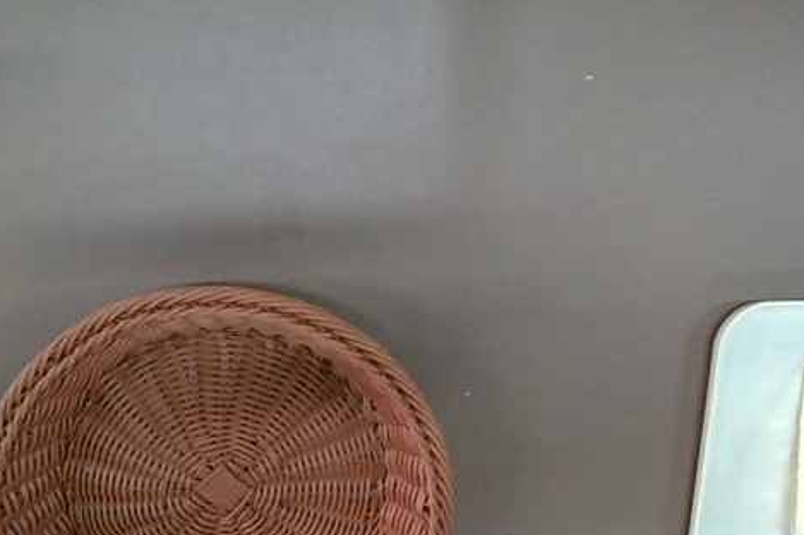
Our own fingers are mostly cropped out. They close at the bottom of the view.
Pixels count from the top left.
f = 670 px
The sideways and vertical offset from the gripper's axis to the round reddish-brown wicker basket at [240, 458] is 4.6 cm left and 9.7 cm down.
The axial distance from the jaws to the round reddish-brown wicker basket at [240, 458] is 28.0 cm.
